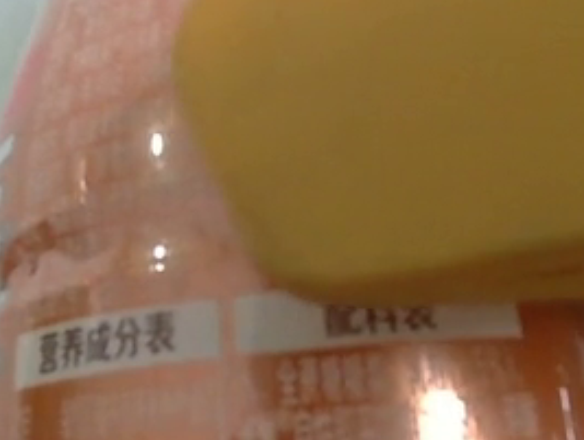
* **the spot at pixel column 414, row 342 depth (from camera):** 5.2 centimeters.
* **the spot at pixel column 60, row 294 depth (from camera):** 5.8 centimeters.
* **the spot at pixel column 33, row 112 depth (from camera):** 6.6 centimeters.
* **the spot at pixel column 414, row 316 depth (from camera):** 5.2 centimeters.
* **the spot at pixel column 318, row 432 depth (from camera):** 5.0 centimeters.
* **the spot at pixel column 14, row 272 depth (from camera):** 6.2 centimeters.
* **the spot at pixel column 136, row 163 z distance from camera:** 5.9 centimeters.
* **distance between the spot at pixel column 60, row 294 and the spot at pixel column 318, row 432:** 2.0 centimeters.
